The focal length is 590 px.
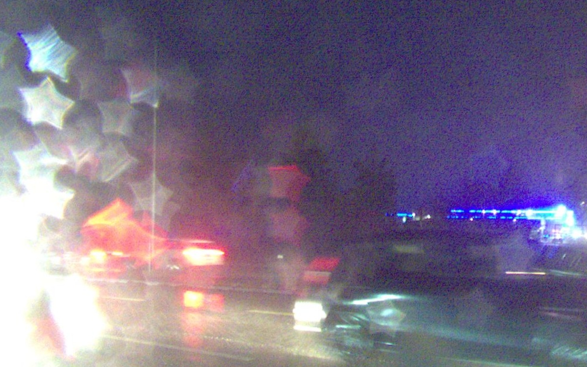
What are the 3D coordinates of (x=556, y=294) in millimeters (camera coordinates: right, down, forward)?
(2344, 961, 5122)

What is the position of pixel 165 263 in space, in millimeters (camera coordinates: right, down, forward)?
(-5189, 3182, 24141)

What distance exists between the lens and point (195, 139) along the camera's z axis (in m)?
51.2

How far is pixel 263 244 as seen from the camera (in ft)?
122

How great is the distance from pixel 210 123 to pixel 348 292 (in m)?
46.4

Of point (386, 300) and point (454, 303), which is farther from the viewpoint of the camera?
point (386, 300)

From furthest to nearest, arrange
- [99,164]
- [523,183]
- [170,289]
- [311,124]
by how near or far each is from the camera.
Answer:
[523,183], [99,164], [311,124], [170,289]

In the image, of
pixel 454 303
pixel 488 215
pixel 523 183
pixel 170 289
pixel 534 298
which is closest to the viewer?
pixel 534 298

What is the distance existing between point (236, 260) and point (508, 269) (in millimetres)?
18415

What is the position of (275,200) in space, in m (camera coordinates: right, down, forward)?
(-1.30, 1.24, 42.75)

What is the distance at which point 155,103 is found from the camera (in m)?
20.2

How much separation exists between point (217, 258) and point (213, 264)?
260 millimetres

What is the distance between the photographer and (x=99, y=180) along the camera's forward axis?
55040 millimetres

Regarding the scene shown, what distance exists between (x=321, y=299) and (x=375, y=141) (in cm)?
3592

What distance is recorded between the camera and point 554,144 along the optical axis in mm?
32182

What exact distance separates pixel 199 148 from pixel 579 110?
30.3 metres

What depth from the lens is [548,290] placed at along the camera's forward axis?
17.1 ft

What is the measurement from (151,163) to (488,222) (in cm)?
1730

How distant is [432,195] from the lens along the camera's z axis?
33.0 m

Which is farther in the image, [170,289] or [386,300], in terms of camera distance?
[170,289]

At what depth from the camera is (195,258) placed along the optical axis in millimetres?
23087

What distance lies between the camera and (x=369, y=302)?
6.12m

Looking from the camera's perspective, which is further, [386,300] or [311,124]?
[311,124]
